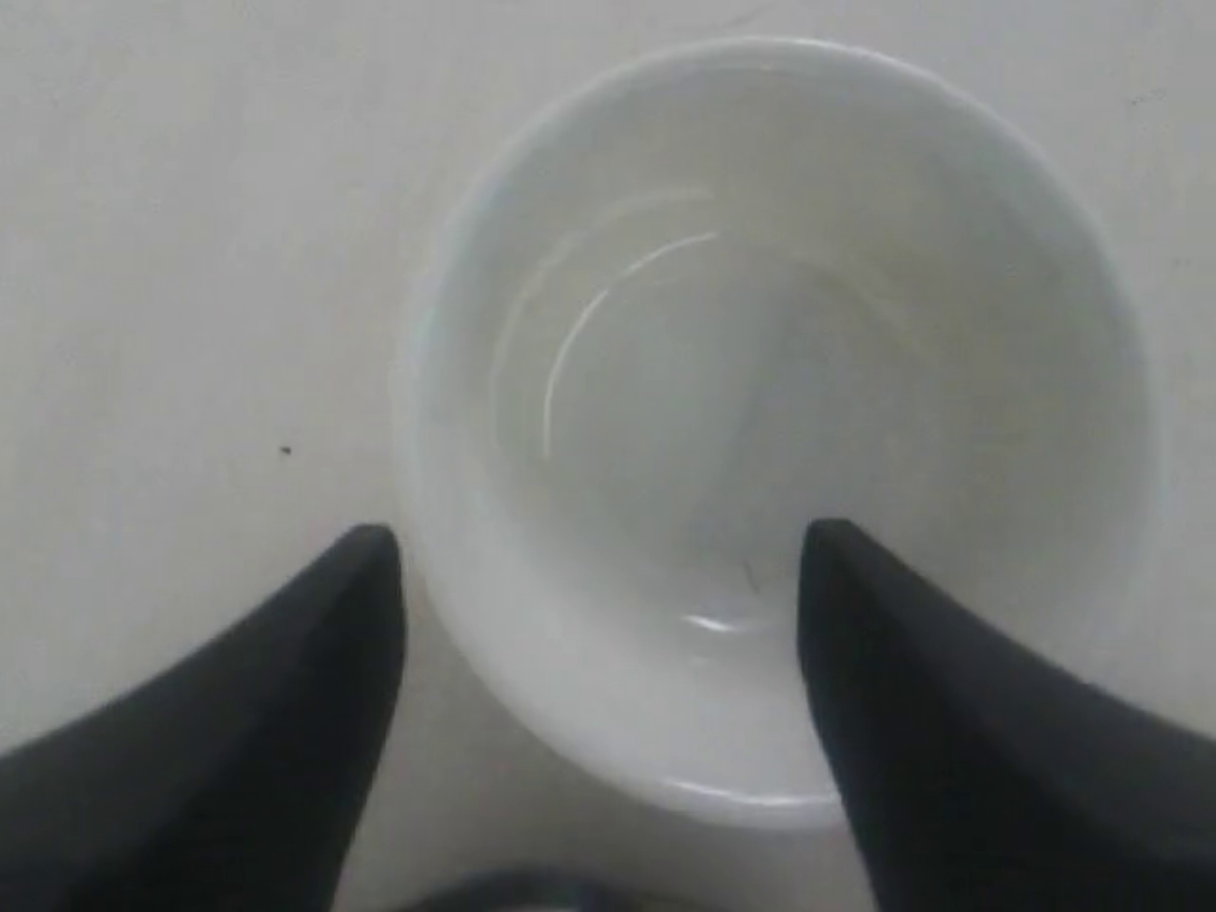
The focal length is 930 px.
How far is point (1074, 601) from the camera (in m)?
0.204
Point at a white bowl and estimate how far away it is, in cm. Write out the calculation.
Position in the image: (766, 289)
Edges: (449, 627), (1078, 207)
Span in the image = sqrt((1078 - 449)^2 + (627 - 207)^2) = 756 px
Actual span: about 16.7 cm
Distance = focal length * actual span / span in the image = 930 * 16.7 / 756 = 20.5 cm
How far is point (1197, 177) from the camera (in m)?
0.215
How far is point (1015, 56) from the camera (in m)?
0.216
